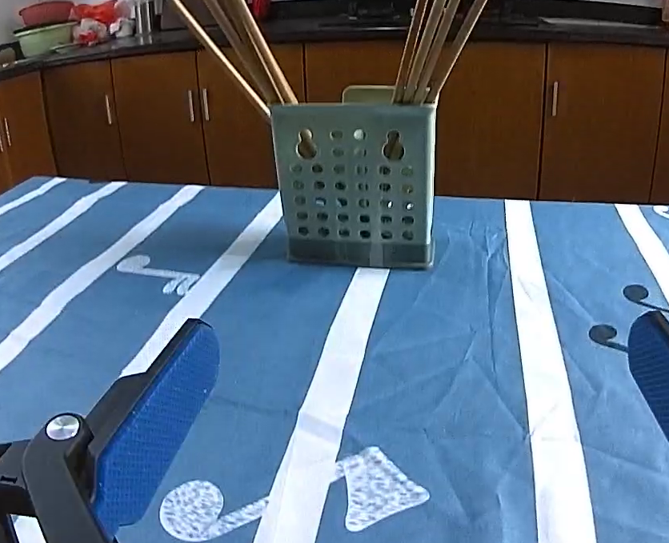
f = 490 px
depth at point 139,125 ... 163.1 centimetres
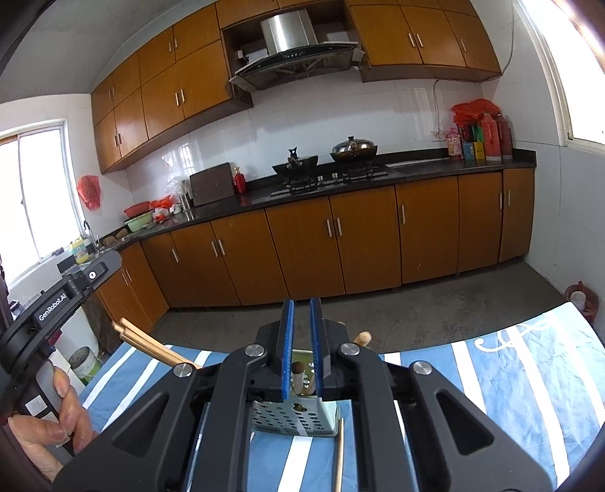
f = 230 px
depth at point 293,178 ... 147.6 centimetres
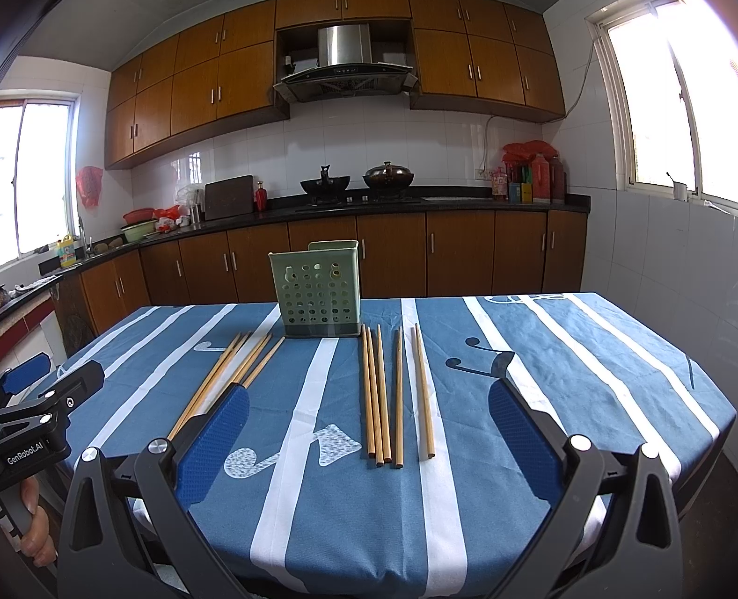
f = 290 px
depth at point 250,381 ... 34.1 centimetres
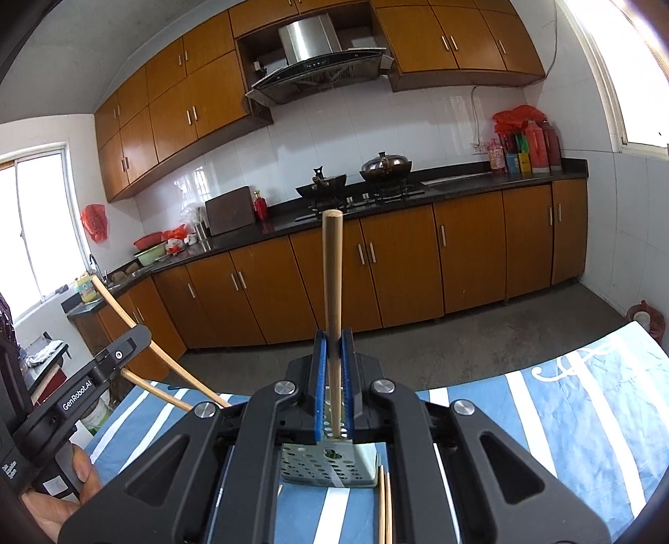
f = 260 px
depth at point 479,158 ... 150.5 centimetres
